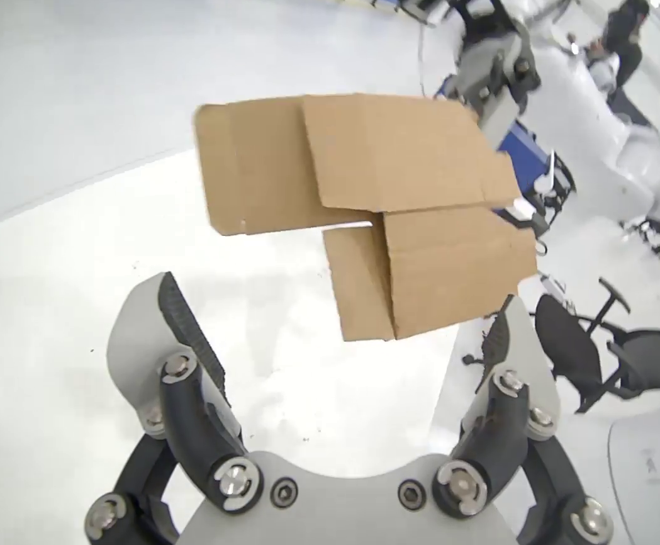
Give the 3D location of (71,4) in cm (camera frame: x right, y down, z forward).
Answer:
(-147.9, -153.2, 164.2)

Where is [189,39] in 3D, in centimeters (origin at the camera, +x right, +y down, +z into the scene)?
(-93.7, -155.0, 201.6)

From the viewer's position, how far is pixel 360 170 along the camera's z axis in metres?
0.181

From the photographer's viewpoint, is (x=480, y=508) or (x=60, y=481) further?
(x=60, y=481)

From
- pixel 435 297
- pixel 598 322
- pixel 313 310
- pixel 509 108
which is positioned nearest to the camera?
pixel 435 297

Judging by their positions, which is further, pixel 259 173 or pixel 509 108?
pixel 509 108

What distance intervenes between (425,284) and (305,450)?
10.68 inches

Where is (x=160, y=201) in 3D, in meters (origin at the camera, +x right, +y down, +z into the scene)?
(-0.248, -0.104, 0.451)

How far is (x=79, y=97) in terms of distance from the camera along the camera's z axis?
1.342 metres

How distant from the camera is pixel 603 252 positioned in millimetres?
3888

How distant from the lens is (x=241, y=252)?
467mm

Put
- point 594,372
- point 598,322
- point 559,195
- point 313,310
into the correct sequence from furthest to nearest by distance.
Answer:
point 559,195 > point 598,322 > point 594,372 > point 313,310

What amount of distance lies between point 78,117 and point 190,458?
1.756 m

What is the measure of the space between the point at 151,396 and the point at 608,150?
510 mm

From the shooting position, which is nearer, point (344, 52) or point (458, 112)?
point (458, 112)

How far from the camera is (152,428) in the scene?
78 millimetres

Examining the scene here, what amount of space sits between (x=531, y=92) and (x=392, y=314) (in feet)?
0.686

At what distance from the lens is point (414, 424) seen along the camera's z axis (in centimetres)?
43.3

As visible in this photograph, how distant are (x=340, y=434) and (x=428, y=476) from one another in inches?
14.24

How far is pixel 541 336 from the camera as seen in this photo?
1.273 m

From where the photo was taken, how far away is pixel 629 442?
0.297 metres

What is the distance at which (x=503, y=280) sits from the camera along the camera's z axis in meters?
0.220

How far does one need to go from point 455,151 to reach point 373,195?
77 mm
